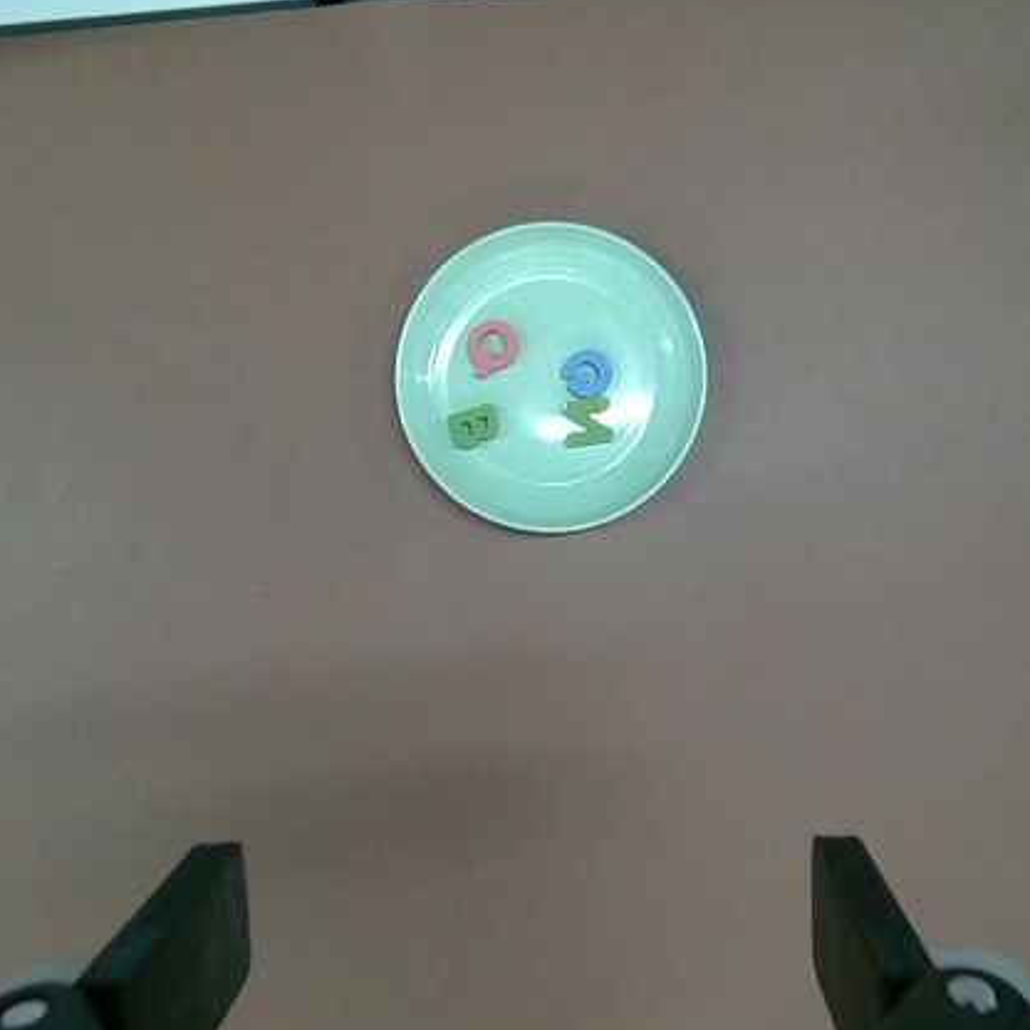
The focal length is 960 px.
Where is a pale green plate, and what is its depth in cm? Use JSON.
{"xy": [578, 417], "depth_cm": 62.4}
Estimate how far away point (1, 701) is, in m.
0.626
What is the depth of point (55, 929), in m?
0.622
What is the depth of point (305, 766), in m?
0.625
